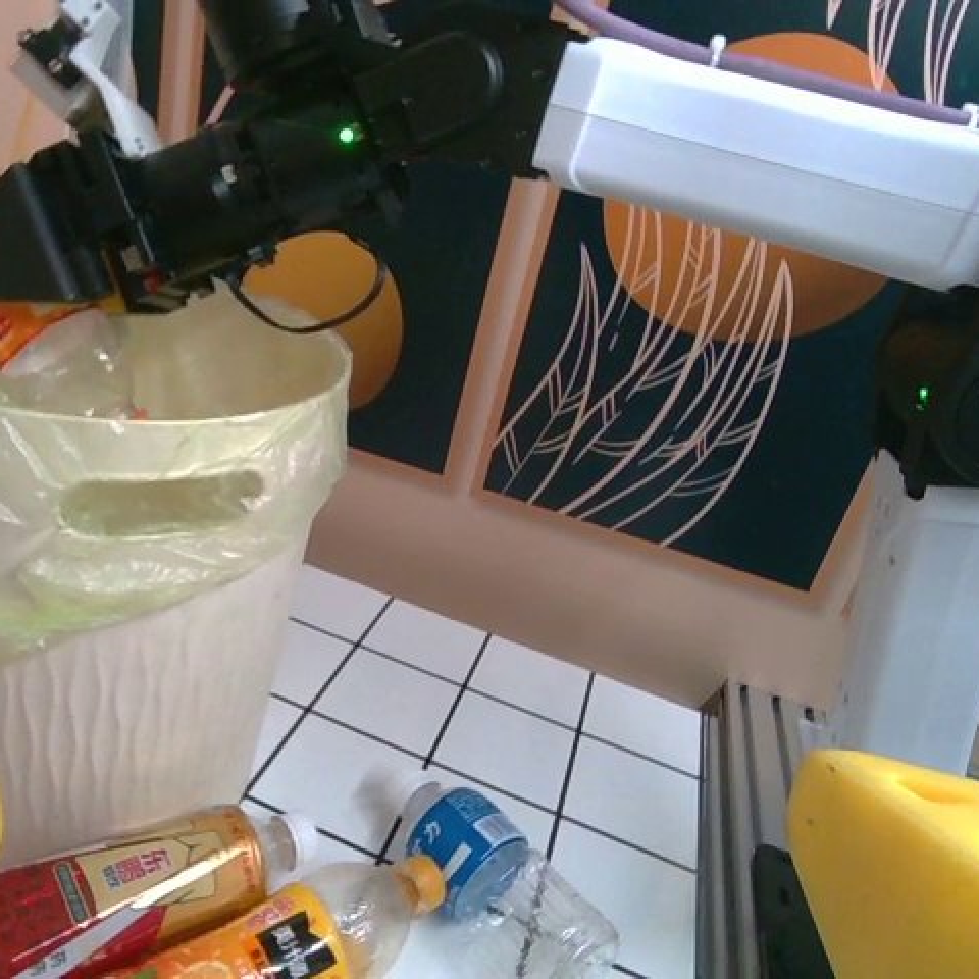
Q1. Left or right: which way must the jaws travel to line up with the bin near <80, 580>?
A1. left

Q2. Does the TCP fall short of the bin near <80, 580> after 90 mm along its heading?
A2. Yes

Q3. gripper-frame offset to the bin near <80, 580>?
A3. 130 mm to the left, 111 mm down, 218 mm forward

